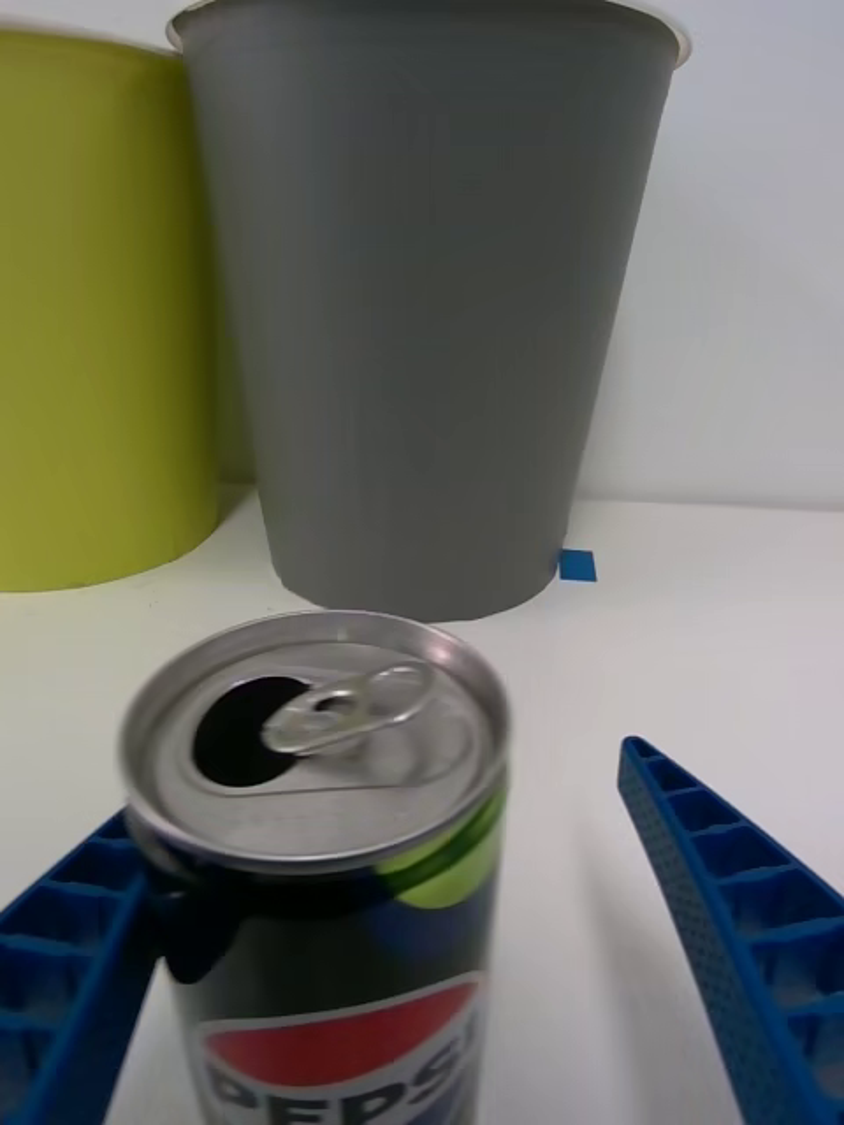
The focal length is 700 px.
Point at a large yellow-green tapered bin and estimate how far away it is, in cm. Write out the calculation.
Position in the image: (99, 315)
Opposite edges: (108, 43), (108, 579)
Apparent span = 579 - 43 = 536 px
Real span ≈ 22.7 cm
Depth = focal length · real span / apparent span = 700 · 22.7 / 536 = 29.6 cm
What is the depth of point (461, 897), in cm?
8.5
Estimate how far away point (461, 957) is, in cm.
9.1
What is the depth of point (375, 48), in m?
0.203
